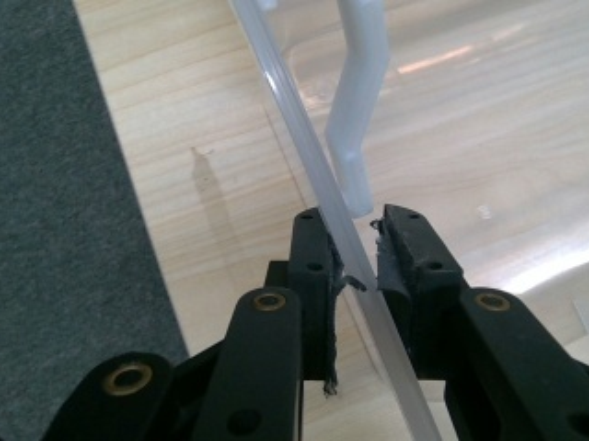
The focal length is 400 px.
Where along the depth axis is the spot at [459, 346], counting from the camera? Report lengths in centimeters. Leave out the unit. 7.6
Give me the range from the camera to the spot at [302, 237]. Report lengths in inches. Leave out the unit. 3.8
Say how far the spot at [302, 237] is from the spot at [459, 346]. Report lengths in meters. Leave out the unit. 0.042
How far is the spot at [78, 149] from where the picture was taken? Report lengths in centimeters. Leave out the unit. 82.7
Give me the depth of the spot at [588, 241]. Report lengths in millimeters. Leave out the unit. 175
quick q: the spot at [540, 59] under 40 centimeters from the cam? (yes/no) Yes.
